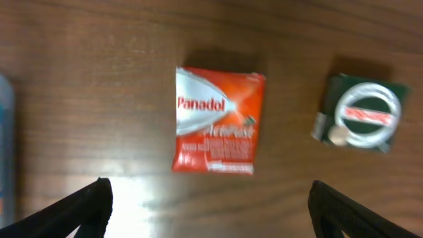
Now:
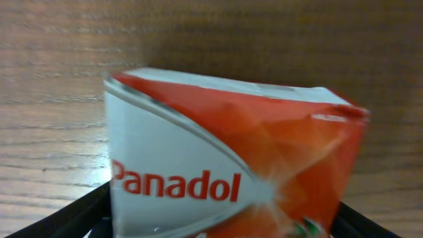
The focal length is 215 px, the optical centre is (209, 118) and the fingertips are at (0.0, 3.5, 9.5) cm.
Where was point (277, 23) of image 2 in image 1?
[232, 48]
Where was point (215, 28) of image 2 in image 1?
[208, 51]
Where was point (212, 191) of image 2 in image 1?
[214, 106]
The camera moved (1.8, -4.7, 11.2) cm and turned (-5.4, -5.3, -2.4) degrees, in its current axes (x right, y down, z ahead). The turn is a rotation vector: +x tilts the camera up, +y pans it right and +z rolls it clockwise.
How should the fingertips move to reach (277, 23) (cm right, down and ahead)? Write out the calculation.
Same point in image 1: (232, 48)
Lens distortion: small
Without the rotation = (232, 48) rotated by (5.4, 5.3, 2.4) degrees = (257, 25)
Disparity in x = 257 − 277 = -20 px
Pixels from centre = 257 − 209 = 48 px
Depth = (focal length × move right − pixels from centre × move ahead) / disparity = (215 × 1.8 − 48 × 11.2) / (-20) = (387 − 537.6) / (-20) = -150.6 / (-20) = 7.5 cm
Right of the camera = (x − centre x) × depth / focal length = (277 − 209) × 7.5 / 215 = 2.4 cm
Down from the camera = (y − centre y) × depth / focal length = (23 − 118) × 7.5 / 215 = -3.3 cm
From the fingertips = (right, down, depth) − fingertips = (2.4, -3.3, 7.5) − (0.0, 3.5, 9.5) = (2.4, -6.8, -2.0) cm
If I closed now, would that point be between the fingertips? no
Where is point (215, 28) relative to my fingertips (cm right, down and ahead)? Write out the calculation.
Same point in image 1: (208, 51)
Lens distortion: small
Without the rotation = (208, 51) rotated by (5.4, 5.3, 2.4) degrees = (232, 28)
Disparity in x = 232 − 215 = 17 px
Pixels from centre = 232 − 209 = 23 px
Depth = (focal length × move right − pixels from centre × move ahead) / disparity = (215 × 1.8 − 23 × 11.2) / 17 = (387 − 257.6) / 17 = 129.4 / 17 = 7.6 cm
Right of the camera = (x − centre x) × depth / focal length = (215 − 209) × 7.6 / 215 = 0.2 cm
Down from the camera = (y − centre y) × depth / focal length = (28 − 118) × 7.6 / 215 = -3.2 cm
From the fingertips = (right, down, depth) − fingertips = (0.2, -3.2, 7.6) − (0.0, 3.5, 9.5) = (0.2, -6.7, -1.9) cm
If I closed now, would that point be between the fingertips? no
